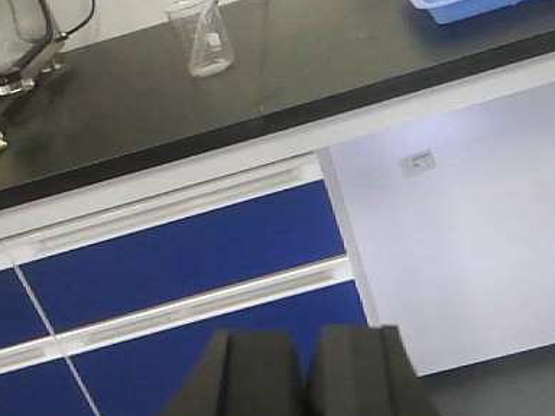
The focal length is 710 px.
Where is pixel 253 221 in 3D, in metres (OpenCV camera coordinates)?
(-0.027, 0.017, 0.868)

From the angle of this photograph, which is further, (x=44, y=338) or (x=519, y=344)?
(x=519, y=344)

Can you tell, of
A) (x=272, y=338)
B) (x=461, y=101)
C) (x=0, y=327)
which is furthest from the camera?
(x=0, y=327)

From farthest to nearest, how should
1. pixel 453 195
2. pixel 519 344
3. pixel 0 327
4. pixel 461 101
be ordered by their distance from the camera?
pixel 519 344, pixel 453 195, pixel 0 327, pixel 461 101

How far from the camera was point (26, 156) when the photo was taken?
0.918 meters

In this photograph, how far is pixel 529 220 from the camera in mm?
1242

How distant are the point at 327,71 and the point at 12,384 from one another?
1.910 ft

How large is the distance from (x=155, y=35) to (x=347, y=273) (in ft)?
2.286

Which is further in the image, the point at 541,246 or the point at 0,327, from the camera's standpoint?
the point at 541,246

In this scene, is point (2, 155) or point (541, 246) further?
point (541, 246)

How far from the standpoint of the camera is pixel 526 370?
1326 mm

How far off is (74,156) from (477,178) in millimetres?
676

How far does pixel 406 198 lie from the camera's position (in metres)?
1.223

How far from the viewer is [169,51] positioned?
1205 mm

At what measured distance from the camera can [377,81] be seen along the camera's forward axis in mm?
776

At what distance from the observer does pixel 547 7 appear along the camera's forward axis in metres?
0.818

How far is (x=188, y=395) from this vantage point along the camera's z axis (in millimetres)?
97

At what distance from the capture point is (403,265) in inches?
50.51

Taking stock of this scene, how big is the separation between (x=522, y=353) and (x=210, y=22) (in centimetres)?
86.5

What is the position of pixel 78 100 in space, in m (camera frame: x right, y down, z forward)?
(-0.298, -0.163, 1.095)

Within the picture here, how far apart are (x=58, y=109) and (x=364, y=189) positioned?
1.666 ft

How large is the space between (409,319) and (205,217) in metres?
0.610

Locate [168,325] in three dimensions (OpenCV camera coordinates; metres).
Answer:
(-0.138, 0.151, 0.929)
